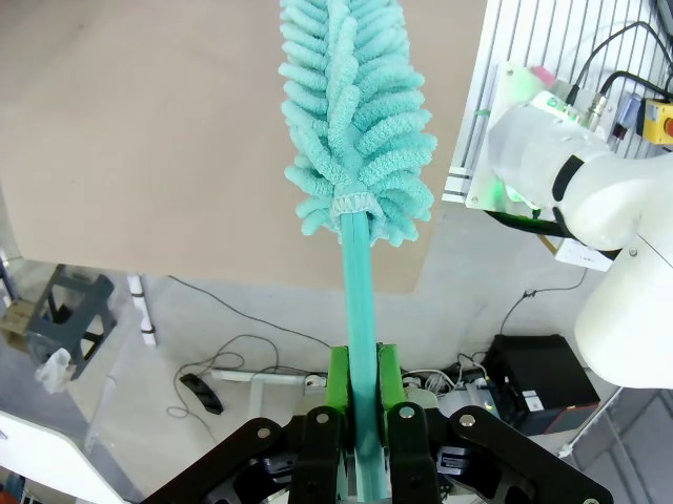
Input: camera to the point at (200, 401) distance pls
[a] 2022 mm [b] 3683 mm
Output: a
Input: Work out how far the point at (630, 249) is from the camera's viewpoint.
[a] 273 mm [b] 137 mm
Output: a
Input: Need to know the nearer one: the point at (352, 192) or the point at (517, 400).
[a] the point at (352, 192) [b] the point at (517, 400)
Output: a
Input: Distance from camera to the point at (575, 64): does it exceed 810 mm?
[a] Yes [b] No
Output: b
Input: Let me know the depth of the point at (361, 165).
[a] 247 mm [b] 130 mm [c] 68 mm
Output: b
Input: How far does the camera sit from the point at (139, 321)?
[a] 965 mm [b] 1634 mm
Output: b
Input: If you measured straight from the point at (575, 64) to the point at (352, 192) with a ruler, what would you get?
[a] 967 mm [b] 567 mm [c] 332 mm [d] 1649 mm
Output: b
